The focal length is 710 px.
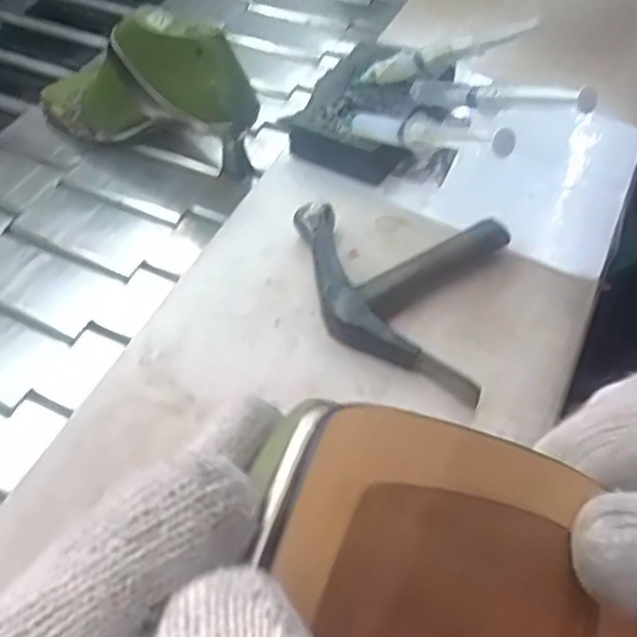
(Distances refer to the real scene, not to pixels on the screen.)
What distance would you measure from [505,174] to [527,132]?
48 mm

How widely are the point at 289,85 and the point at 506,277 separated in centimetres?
36.3

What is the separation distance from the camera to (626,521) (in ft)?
0.531

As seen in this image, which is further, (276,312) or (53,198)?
(53,198)

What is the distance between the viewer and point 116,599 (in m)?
0.109

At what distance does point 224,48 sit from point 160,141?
0.459ft

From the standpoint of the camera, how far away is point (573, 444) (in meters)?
0.185

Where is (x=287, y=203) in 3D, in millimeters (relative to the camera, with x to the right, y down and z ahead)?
(-22, -82, 502)

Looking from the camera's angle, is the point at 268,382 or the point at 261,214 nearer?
the point at 268,382

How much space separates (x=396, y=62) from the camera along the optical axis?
1.703 ft

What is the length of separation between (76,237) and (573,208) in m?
0.389

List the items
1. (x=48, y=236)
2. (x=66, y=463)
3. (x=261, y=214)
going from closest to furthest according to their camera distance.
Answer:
1. (x=66, y=463)
2. (x=261, y=214)
3. (x=48, y=236)

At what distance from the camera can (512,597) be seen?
0.523 ft

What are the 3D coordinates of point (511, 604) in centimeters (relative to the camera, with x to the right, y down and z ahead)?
(4.3, 6.3, 15.9)

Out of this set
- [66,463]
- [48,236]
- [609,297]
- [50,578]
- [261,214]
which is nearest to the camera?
[50,578]

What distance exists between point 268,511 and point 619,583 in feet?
0.275

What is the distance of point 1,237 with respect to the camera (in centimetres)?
57.9

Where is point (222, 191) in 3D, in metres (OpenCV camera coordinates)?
(-0.085, -0.114, 0.628)

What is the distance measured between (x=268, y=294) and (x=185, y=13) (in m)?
0.493

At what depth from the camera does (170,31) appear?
53.3 centimetres

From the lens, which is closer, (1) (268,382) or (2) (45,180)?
(1) (268,382)

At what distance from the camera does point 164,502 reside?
4.64 inches

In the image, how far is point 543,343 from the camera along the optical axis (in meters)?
0.428
